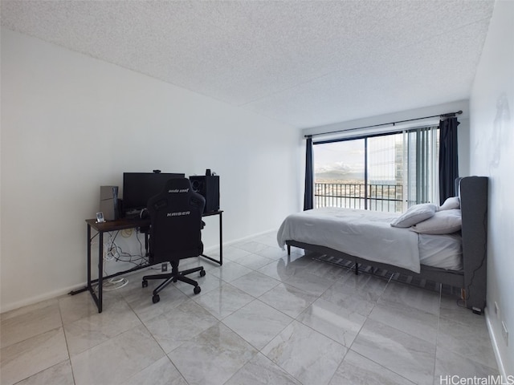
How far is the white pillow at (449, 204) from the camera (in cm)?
263.1
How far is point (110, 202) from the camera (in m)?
2.27
